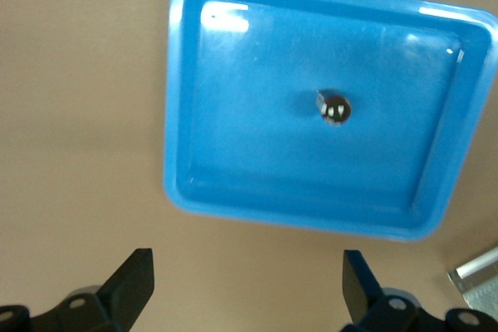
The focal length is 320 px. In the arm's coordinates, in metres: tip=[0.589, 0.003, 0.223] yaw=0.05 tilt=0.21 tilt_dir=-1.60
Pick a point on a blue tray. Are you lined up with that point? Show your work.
Blue tray: pixel (249, 151)
Going straight down, the gripper lands at: (262, 141)
Gap right in the picture ≈ -0.016 m
Gap up in the picture ≈ -0.012 m
Picture right, in the arm's axes = (cos(yaw), sin(yaw)) = (cos(0.05), sin(0.05)) = (0.999, 0.050)
Picture up, in the arm's axes = (-sin(yaw), cos(yaw)) = (-0.050, 0.999)
Move = gap right * picture right + gap up * picture up = -0.016 * (0.999, 0.050) + (-0.012) * (-0.050, 0.999) = (-0.015, -0.013) m
Target = tip + move = (0.589, 0.003) + (-0.015, -0.013) = (0.574, -0.010) m
Distance to move = sqrt((-0.015)^2 + (-0.013)^2) = 0.01985 m
Lined up (within 0.02 m)? 0.01985 < 0.02, so yes
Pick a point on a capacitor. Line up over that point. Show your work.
Capacitor: pixel (335, 108)
Going straight down, the gripper lands at: (262, 141)
Gap right in the picture ≈ 0.076 m
Gap up in the picture ≈ 0.049 m
Picture right, in the arm's axes = (cos(yaw), sin(yaw)) = (cos(0.05), sin(0.05)) = (0.999, 0.050)
Picture up, in the arm's axes = (-sin(yaw), cos(yaw)) = (-0.050, 0.999)
Move = gap right * picture right + gap up * picture up = 0.076 * (0.999, 0.050) + 0.049 * (-0.050, 0.999) = (0.073, 0.053) m
Target = tip + move = (0.589, 0.003) + (0.073, 0.053) = (0.662, 0.056) m
Distance to move = sqrt(0.073^2 + 0.053^2) = 0.090 m
Lined up already (within 0.02 m)? 0.090 >= 0.02, so no
